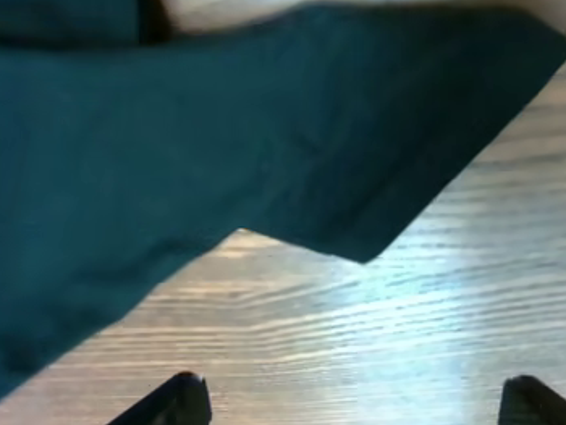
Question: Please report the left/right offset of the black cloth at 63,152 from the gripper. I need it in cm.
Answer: 12.0 cm to the left

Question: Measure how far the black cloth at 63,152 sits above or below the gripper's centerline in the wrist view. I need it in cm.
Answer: 0.3 cm up

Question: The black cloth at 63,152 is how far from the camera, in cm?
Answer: 21.5 cm

